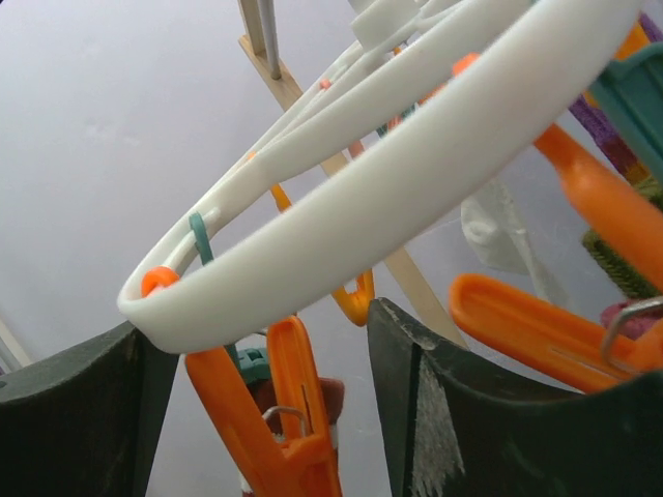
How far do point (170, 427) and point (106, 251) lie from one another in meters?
0.307

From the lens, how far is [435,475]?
0.081m

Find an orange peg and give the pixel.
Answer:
[295, 415]

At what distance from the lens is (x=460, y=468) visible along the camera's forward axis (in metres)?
0.069

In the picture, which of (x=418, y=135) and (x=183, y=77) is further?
(x=183, y=77)

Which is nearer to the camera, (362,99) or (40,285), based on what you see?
(362,99)

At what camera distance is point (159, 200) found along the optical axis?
0.654 m

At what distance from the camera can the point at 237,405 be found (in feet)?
0.350

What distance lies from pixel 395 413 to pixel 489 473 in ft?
0.160

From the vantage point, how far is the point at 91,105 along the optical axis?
646 millimetres

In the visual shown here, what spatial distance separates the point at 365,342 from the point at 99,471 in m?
0.568

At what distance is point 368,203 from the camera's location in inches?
2.52

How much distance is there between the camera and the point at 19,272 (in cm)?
72.2

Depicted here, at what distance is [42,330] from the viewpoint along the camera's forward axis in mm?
735

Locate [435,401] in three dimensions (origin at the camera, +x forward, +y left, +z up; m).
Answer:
(0.080, -0.018, -0.027)

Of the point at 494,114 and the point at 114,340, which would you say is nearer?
the point at 494,114

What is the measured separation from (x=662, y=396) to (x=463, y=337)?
44.4cm

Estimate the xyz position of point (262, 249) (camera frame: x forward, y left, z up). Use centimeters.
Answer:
(7.0, 1.1, 0.0)
